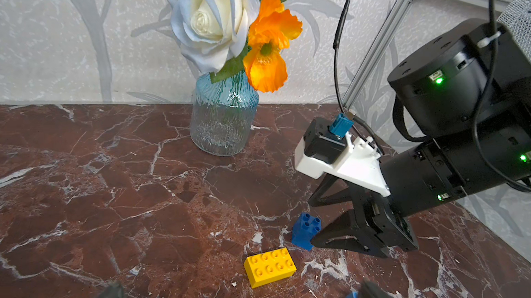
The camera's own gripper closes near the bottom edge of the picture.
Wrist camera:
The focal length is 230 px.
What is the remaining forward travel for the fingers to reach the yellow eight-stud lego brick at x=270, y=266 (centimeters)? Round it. 15
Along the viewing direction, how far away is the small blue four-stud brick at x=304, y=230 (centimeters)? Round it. 35
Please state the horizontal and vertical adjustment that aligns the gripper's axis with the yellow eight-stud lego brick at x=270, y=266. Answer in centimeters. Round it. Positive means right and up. 4, -17
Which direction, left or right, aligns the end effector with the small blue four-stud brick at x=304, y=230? right
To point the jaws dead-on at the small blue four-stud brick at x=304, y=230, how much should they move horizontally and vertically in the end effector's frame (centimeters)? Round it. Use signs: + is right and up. 10, -15
